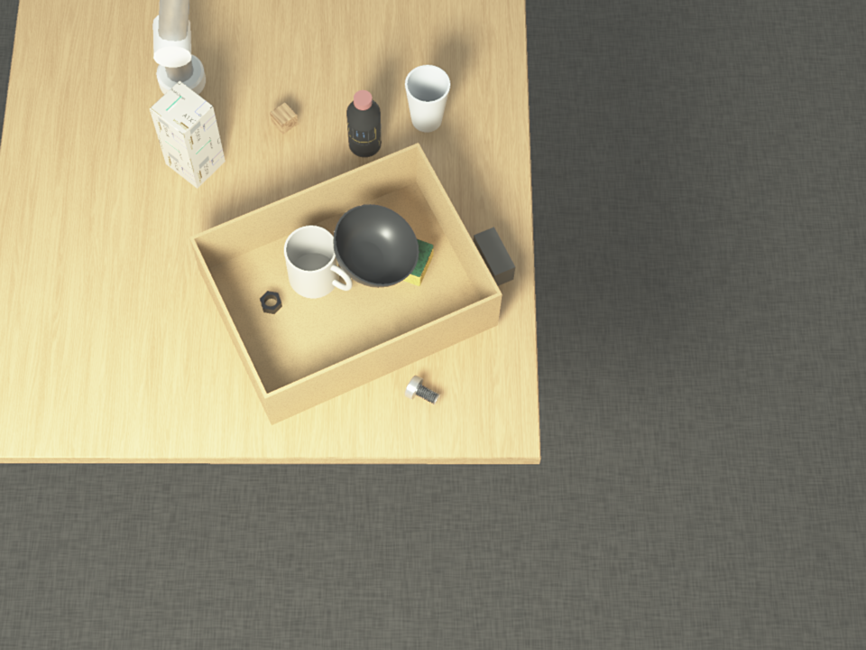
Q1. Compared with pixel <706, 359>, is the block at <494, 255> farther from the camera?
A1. No

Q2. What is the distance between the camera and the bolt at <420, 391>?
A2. Looks like 2.35 m.

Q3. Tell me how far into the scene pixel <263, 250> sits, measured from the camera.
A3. 2.47 m or so.

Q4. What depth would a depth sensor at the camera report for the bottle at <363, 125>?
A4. The camera is 2.45 m from the bottle at <363, 125>.

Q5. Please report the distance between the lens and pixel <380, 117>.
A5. It's 2.47 m away.

